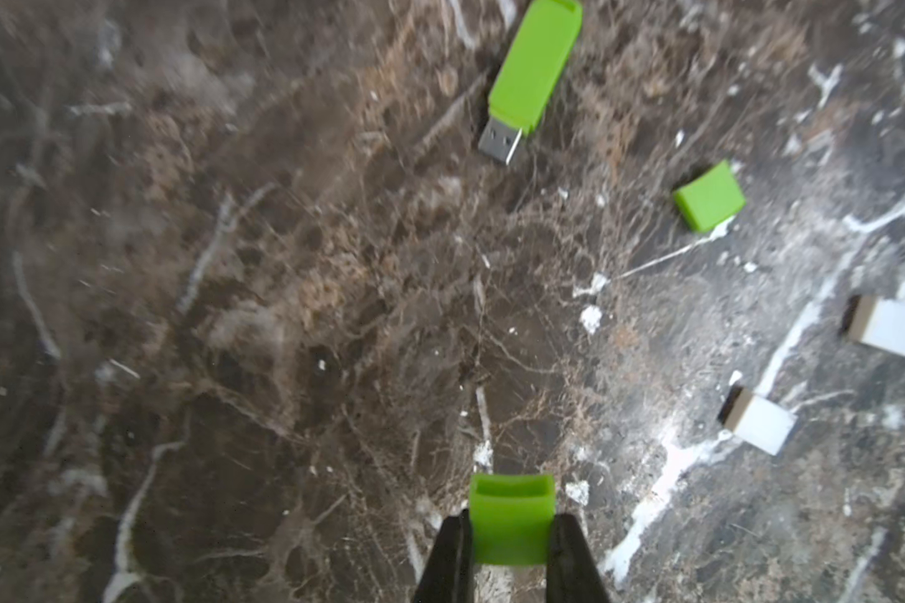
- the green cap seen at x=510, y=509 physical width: 0.017 m
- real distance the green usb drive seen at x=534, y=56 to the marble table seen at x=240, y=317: 0.142 m
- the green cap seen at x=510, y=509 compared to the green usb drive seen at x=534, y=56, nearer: The green cap
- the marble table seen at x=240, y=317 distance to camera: 0.163 m
